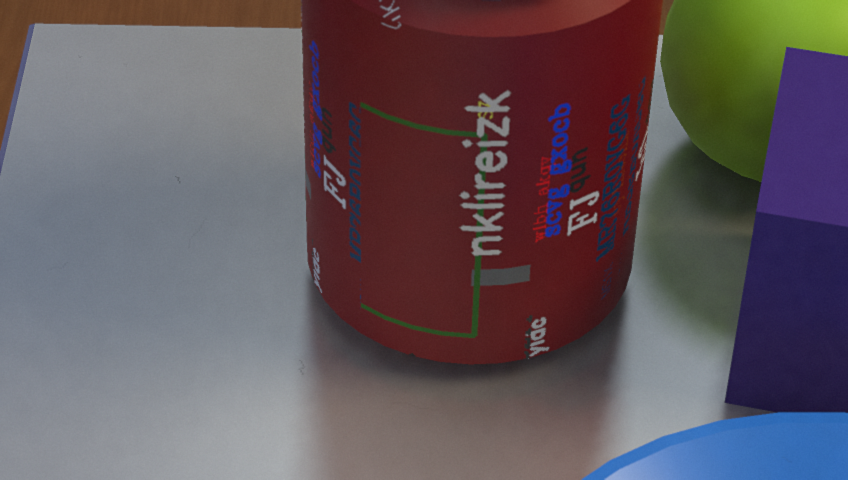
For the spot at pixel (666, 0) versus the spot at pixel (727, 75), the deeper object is the spot at pixel (666, 0).
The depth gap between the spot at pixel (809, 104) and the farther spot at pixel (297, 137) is 0.078 m.
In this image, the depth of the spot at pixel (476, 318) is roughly 0.469 m.
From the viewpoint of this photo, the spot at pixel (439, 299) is 0.466 m away.
